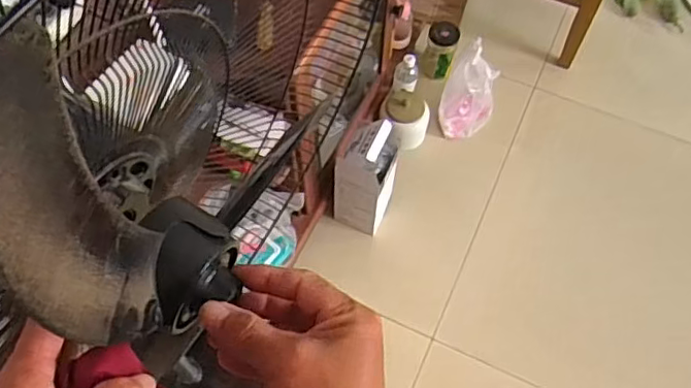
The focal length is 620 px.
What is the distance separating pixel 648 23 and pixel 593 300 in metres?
0.92

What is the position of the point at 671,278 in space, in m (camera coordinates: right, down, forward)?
(0.808, 0.208, 1.546)

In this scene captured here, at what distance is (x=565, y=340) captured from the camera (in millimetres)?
1481

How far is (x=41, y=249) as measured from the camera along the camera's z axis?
0.780 feet

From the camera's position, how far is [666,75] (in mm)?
1905

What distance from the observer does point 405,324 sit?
148.5cm

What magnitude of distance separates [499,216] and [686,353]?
52.4cm

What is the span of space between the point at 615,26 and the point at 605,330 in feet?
3.20

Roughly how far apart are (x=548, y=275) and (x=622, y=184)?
0.36 meters

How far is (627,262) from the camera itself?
62.39 inches

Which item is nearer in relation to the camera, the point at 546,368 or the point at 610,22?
the point at 546,368

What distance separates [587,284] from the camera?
1.55 m

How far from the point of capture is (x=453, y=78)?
162.9 cm

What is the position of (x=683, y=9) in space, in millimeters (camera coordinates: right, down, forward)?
(1013, -552, 1872)

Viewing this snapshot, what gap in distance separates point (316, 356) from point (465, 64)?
1.37 meters

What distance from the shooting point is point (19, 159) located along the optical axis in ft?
0.68

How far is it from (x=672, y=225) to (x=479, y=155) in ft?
1.75

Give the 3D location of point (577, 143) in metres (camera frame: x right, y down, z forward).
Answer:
(0.642, -0.139, 1.730)

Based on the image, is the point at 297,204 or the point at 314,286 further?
the point at 297,204

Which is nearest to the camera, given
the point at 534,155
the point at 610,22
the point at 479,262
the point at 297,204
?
the point at 297,204

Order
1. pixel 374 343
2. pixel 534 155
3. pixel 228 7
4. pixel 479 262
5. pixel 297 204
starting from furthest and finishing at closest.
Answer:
pixel 534 155 → pixel 479 262 → pixel 297 204 → pixel 228 7 → pixel 374 343

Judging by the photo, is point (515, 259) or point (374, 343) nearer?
point (374, 343)

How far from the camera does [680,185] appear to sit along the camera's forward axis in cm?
165.9
